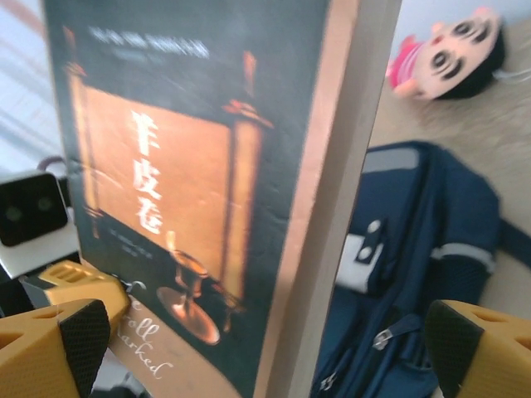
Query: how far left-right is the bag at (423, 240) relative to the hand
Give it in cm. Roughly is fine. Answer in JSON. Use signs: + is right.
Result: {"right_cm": 16}
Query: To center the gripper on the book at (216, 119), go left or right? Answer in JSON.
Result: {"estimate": "left"}
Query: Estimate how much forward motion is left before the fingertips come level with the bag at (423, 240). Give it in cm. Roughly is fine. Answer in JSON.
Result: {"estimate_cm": 21}
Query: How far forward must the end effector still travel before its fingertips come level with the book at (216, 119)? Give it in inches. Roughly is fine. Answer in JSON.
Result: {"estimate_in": 1}
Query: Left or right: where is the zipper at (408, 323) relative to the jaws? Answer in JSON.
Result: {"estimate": "right"}
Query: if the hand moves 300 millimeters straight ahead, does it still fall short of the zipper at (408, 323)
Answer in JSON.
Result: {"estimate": false}
